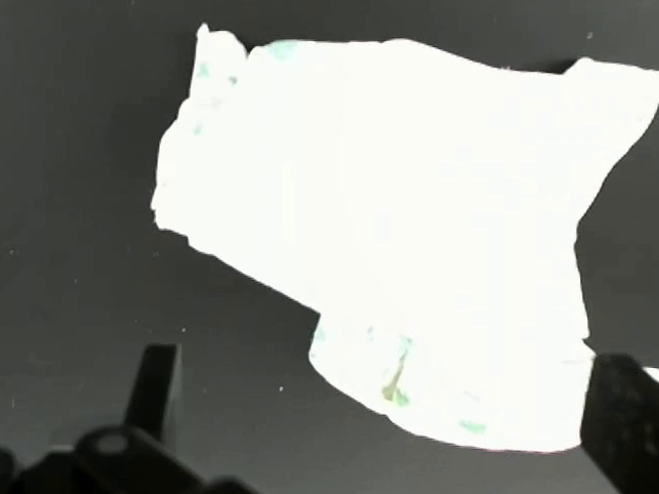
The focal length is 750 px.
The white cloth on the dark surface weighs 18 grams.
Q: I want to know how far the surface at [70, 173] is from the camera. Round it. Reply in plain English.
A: Looks like 29 cm.
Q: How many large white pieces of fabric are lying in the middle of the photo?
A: There is one large white piece of fabric.
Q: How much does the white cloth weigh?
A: 18 grams
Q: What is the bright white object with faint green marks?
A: A piece of cloth
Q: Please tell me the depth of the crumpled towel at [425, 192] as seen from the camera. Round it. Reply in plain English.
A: Its depth is about 31 cm.
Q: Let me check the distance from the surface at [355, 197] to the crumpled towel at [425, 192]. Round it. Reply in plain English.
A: Close to 3 cm.
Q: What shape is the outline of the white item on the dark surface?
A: It has an irregular, uneven outline.
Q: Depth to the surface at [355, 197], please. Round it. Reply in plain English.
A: Roughly 30 cm from the viewpoint.
